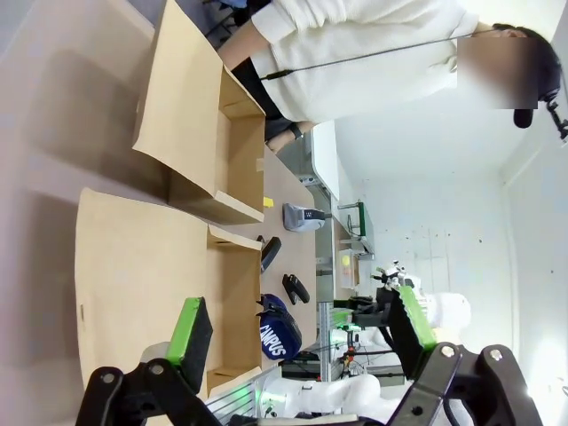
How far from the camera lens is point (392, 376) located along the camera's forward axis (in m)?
2.240

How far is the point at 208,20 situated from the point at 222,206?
2.091m

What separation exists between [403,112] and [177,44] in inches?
112.46

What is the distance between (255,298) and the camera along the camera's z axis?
58.9 cm

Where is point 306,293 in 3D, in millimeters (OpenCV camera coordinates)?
(73, 243, 1015)

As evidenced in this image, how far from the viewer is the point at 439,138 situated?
3.034 m

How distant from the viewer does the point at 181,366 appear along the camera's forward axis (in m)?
0.097

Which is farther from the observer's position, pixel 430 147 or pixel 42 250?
pixel 430 147

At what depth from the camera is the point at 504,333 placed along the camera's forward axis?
278.2 cm

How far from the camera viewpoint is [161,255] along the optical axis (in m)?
0.339

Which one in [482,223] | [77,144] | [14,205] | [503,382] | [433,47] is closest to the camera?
[503,382]

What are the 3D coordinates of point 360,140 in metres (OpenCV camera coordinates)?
(0.800, -0.803, 3.232)

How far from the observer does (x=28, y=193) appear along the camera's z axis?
0.258m

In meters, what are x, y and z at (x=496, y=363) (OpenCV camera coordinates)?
(0.070, 0.048, 0.082)

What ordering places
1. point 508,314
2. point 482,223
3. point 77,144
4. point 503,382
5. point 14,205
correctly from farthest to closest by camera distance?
point 482,223, point 508,314, point 77,144, point 14,205, point 503,382

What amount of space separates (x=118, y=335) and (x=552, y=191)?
132.76 inches

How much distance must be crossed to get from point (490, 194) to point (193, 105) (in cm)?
393.2

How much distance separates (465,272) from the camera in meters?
3.181

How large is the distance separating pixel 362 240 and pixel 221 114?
1.784 metres

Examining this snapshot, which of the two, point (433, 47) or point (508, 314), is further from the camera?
point (508, 314)

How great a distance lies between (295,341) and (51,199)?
643 mm

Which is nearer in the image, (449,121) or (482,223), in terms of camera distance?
(449,121)

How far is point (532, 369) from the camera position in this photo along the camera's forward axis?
220.9cm
